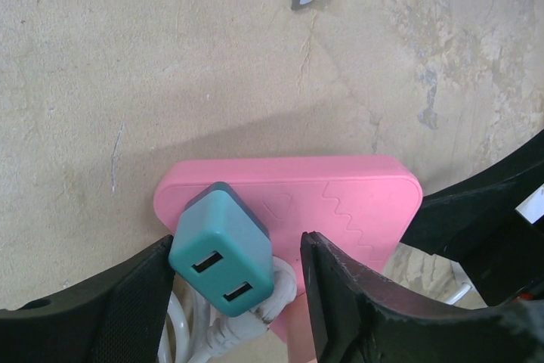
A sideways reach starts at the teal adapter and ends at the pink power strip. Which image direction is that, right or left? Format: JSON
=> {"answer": "right"}
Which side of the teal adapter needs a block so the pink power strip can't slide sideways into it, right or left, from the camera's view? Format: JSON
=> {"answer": "right"}
